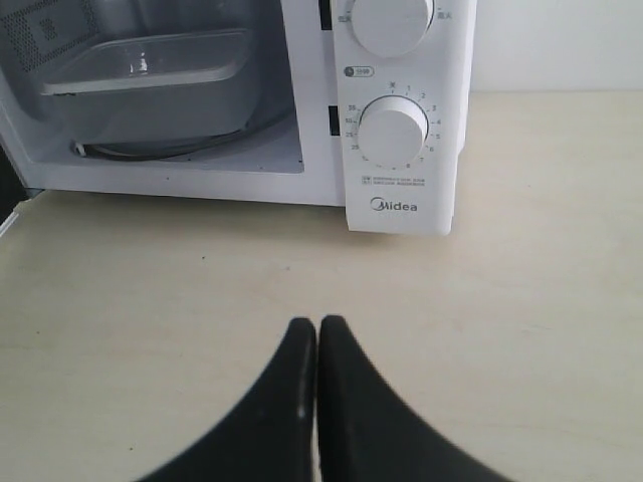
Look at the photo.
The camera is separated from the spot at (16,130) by 48 cm.
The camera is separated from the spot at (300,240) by 43 cm.
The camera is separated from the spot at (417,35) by 28 cm.
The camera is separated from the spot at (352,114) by 34 cm.
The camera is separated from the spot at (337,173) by 40 cm.
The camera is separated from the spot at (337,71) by 32 cm.
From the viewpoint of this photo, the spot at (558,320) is 33 cm away.
